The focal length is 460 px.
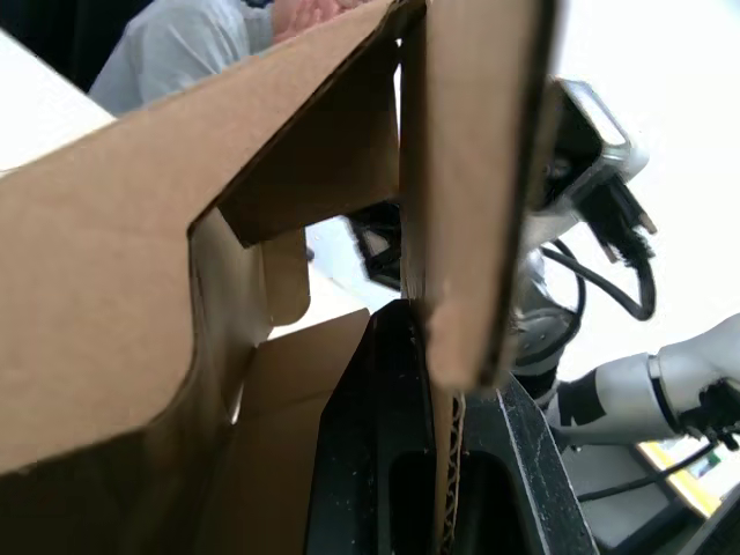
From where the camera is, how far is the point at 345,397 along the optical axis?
0.07m

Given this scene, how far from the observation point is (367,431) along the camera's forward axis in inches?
2.44

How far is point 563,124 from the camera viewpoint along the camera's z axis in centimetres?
18.1

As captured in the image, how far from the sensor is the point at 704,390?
0.29m

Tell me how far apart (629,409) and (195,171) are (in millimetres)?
355

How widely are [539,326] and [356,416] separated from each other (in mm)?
245

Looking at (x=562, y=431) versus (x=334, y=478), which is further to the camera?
(x=562, y=431)

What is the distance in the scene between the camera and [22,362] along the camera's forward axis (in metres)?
0.06

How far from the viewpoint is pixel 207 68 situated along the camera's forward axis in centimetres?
73.5

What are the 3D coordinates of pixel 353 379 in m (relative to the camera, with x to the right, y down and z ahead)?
(-0.003, 0.016, 0.069)

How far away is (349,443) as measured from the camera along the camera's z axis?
0.06m

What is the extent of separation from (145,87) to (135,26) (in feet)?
0.33

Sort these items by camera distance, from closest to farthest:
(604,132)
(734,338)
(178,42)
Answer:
1. (604,132)
2. (734,338)
3. (178,42)

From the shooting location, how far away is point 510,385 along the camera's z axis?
7.2 centimetres

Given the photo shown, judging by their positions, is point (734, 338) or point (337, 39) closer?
point (337, 39)

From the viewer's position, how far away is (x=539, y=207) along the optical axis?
0.640 ft

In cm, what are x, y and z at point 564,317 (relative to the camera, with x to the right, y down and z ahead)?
(12.0, 2.5, 27.9)

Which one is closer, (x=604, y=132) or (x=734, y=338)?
(x=604, y=132)

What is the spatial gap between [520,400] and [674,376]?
30.5cm

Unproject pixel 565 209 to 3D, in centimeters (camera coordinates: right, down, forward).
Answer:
(8.2, -2.8, 19.1)

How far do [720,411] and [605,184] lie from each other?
0.21 m

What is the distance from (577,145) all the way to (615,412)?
23.3cm

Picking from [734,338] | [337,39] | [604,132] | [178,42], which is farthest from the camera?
[178,42]
